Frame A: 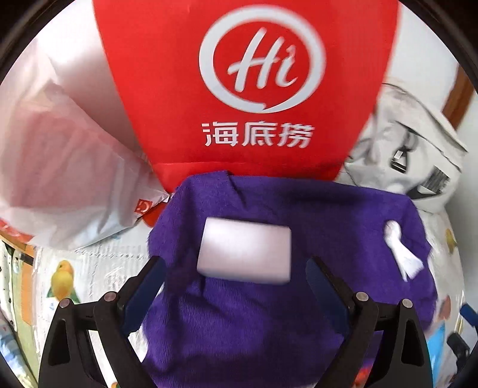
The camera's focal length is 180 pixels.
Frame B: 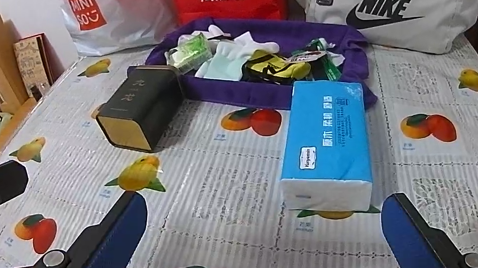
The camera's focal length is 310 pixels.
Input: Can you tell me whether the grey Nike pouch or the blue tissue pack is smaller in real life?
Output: the blue tissue pack
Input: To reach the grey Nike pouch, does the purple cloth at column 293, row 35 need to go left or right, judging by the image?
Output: right
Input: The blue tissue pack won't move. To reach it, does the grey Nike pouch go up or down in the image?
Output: down
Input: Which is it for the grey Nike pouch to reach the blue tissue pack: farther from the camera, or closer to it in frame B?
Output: closer
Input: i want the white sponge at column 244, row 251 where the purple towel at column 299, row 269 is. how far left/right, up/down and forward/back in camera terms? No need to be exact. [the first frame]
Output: right: 6 cm, down: 3 cm, forward: 2 cm
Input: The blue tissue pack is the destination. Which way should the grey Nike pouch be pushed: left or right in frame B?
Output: left
